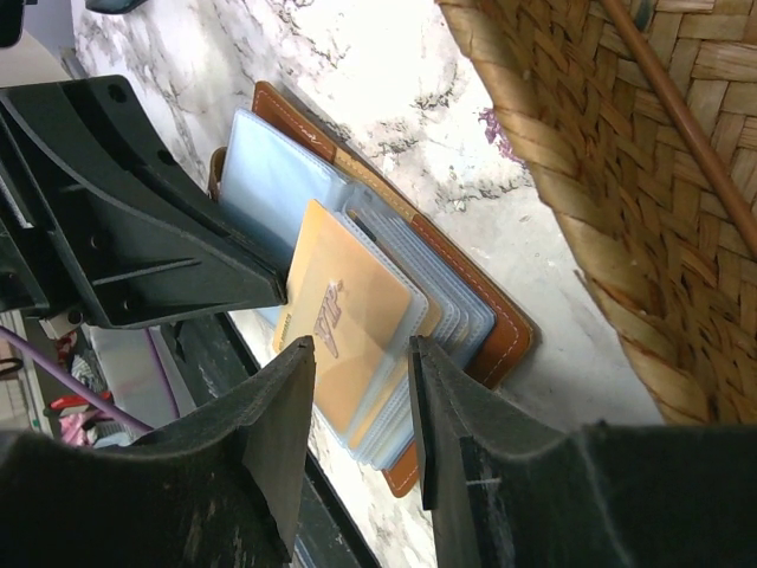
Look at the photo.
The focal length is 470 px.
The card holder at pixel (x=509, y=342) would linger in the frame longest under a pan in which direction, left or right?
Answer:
right
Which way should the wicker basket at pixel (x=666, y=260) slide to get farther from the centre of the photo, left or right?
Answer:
right
